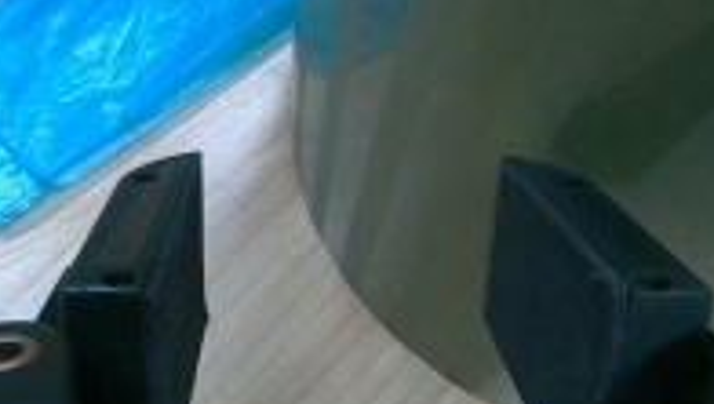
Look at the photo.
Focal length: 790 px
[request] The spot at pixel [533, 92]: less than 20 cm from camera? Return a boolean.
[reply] true
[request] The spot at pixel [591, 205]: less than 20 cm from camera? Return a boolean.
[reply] true
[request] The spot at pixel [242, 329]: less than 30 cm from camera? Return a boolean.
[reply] true
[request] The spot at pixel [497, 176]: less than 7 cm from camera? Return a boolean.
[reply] false
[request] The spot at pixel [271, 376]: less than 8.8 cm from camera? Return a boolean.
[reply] false
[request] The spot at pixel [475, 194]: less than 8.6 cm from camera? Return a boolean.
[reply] false
